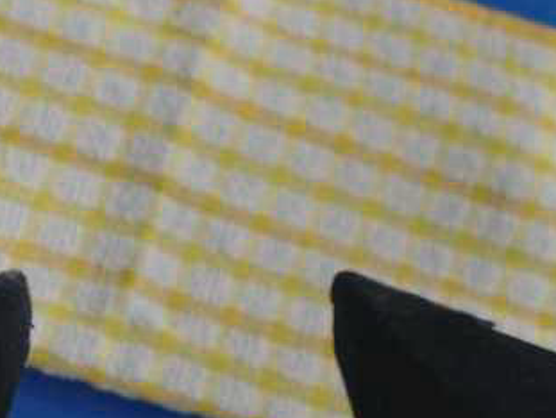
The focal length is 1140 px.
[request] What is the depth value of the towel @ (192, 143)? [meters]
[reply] 0.290
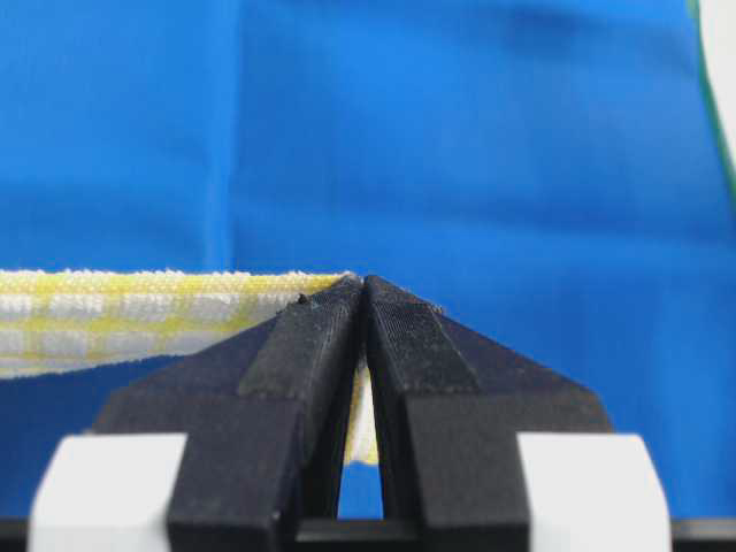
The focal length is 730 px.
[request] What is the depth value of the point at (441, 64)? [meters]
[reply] 0.358
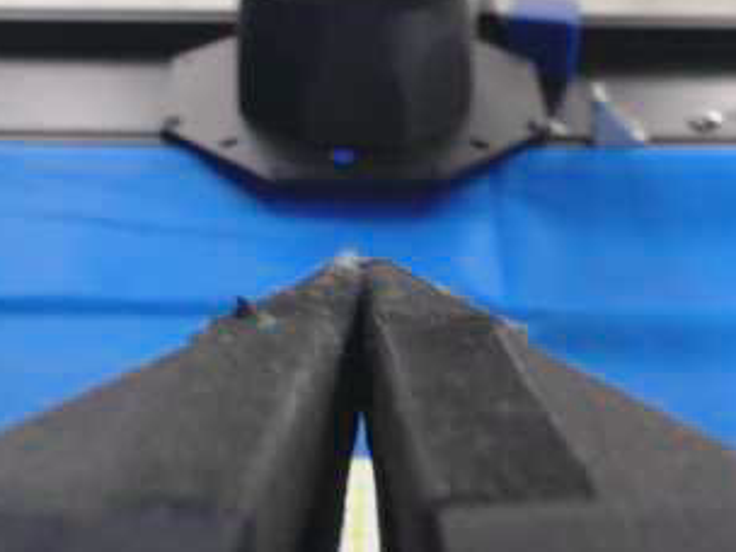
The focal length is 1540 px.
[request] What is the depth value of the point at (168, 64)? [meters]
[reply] 0.932
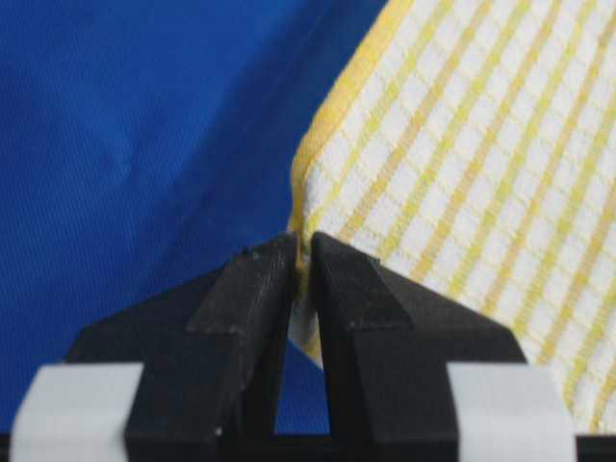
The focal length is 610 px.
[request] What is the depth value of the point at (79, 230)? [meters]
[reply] 0.219
